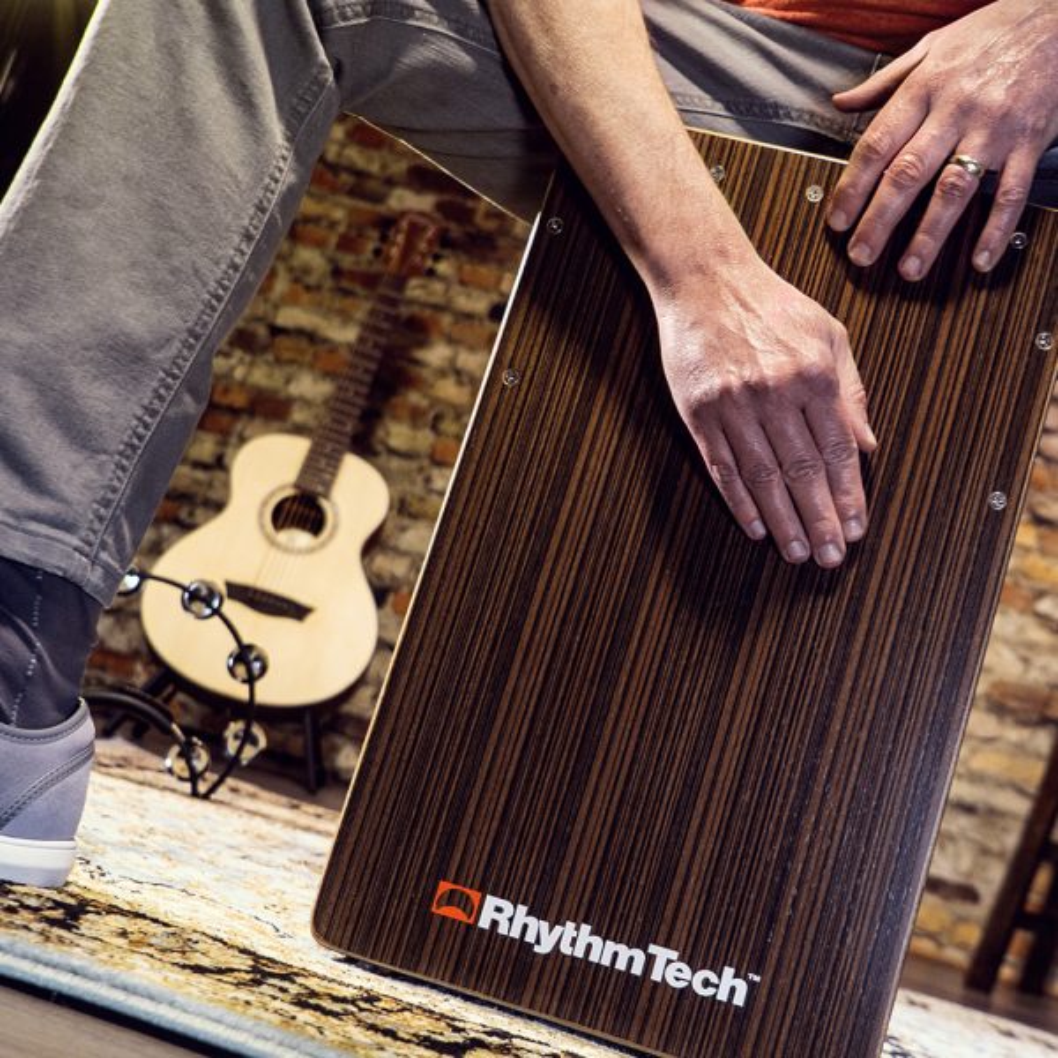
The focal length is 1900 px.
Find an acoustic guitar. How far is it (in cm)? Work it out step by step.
Pixel: (293, 538)
Endpoints: (230, 697), (424, 217)
Size in pixels = √((424 - 230)² + (697 - 217)²) = 518 px
Physical size ≈ 98.1 cm
Depth = focal length × physical size / size in pixels = 1900 × 98.1 / 518 = 359.8 cm
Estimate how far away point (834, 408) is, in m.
1.822
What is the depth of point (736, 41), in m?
1.938
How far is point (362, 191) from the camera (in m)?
4.187
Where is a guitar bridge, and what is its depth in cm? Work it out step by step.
Pixel: (267, 602)
Endpoints: (224, 586), (307, 616)
Size in pixels = √((307 - 224)² + (616 - 586)²) = 88 px
Physical size ≈ 16.5 cm
Depth = focal length × physical size / size in pixels = 1900 × 16.5 / 88 = 356.2 cm
